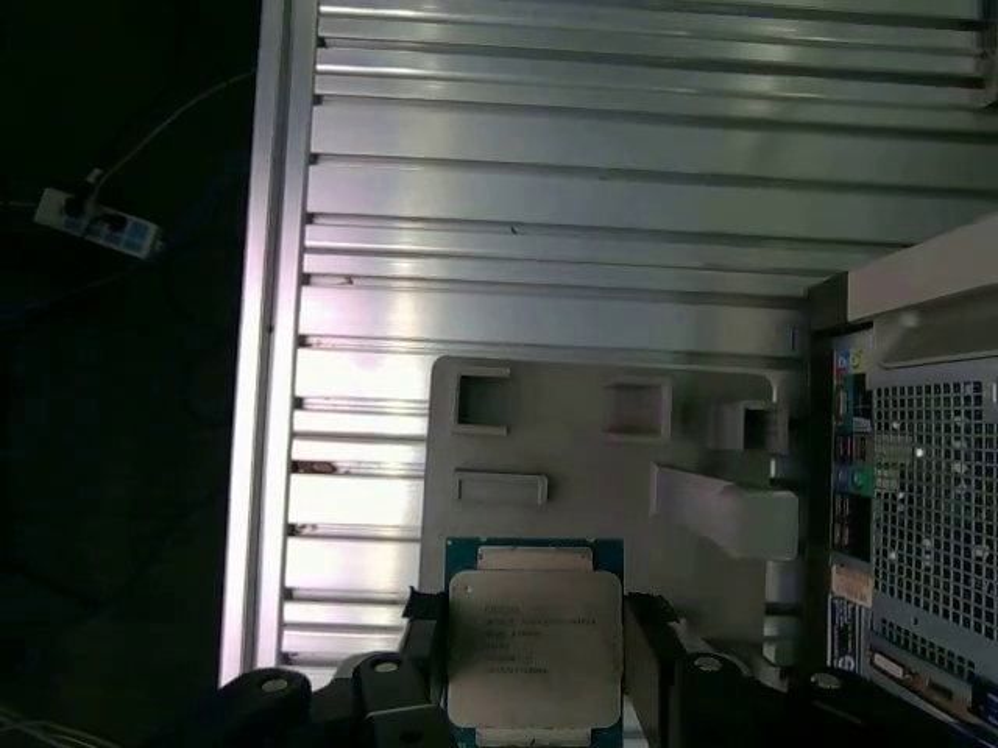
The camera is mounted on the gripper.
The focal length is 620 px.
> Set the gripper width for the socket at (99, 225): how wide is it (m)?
0.072 m wide.
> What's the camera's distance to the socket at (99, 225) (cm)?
Maybe 118.0 cm.
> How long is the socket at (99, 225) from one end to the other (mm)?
I'd guess 238 mm.
